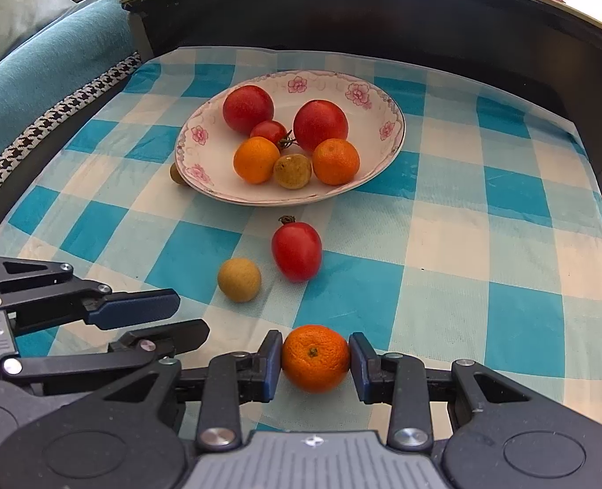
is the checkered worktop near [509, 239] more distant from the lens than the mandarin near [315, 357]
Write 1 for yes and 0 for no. 1
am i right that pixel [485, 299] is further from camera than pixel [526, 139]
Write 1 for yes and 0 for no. 0
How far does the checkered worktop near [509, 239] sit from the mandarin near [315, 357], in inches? ~6.4 in
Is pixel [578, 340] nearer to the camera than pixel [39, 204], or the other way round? pixel [578, 340]
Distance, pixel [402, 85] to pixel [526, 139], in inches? ~5.5 in
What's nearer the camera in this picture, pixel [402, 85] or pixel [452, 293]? pixel [452, 293]
